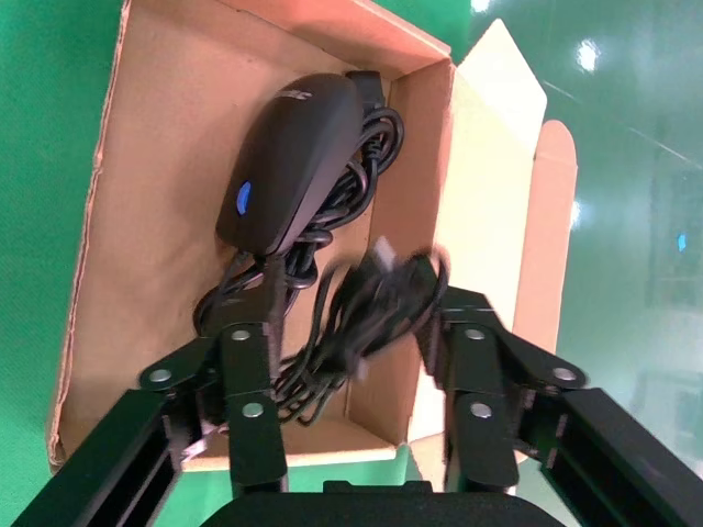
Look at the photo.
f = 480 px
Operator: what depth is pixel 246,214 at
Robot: 23.6 cm
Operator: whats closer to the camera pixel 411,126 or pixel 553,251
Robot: pixel 411,126
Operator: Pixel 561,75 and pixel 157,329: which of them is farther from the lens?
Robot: pixel 561,75
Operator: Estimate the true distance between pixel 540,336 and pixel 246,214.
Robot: 31.1 cm
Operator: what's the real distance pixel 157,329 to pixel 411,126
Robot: 19.7 cm
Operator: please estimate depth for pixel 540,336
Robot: 43.6 cm
